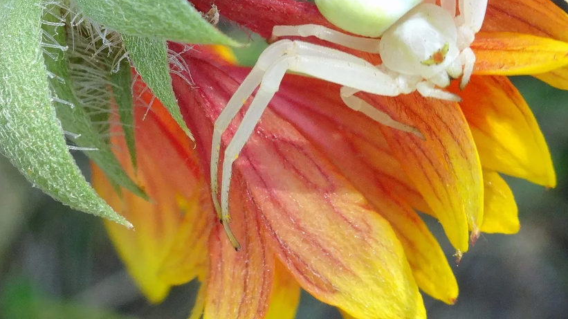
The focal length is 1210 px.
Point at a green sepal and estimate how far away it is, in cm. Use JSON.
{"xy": [27, 98], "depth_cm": 5.9}
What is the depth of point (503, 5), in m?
0.065
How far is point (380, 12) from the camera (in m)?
0.066
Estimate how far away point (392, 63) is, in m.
0.068
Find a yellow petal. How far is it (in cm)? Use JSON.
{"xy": [371, 176], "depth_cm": 6.6}
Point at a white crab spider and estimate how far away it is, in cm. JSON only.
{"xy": [387, 26], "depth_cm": 6.7}
